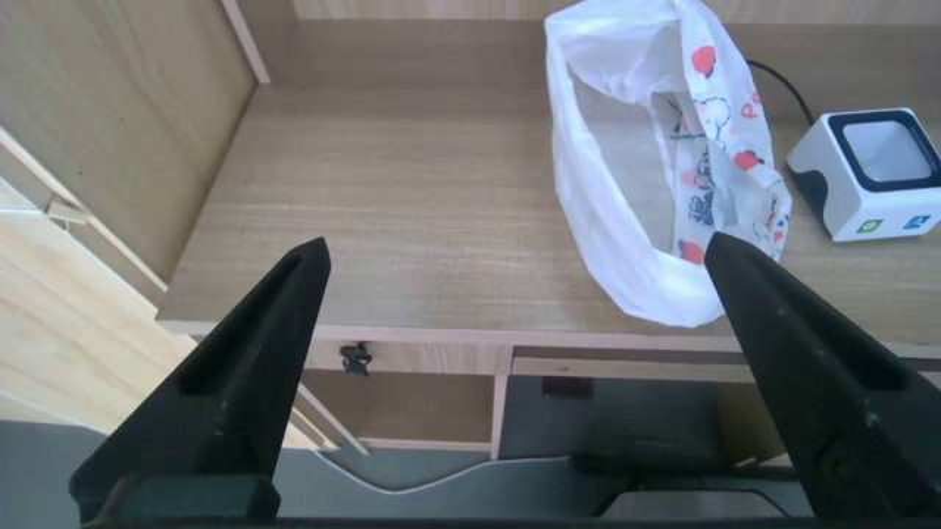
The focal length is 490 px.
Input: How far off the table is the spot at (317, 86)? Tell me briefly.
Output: It's 0.0 inches up.
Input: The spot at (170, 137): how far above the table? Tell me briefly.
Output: Its height is 2.2 inches.
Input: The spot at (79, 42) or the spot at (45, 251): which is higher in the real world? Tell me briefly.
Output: The spot at (79, 42) is higher.
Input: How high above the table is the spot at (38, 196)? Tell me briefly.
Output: Its height is 4.4 inches.
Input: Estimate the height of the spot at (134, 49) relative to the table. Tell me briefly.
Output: Its height is 5.1 inches.
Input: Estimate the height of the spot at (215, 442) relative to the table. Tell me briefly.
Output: It's 11.3 inches up.
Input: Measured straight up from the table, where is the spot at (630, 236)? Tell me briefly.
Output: It's 3.6 inches up.
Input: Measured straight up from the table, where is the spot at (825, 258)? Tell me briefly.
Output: It's 0.0 inches up.
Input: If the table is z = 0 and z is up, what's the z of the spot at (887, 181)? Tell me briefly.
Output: Its height is 2.2 inches.
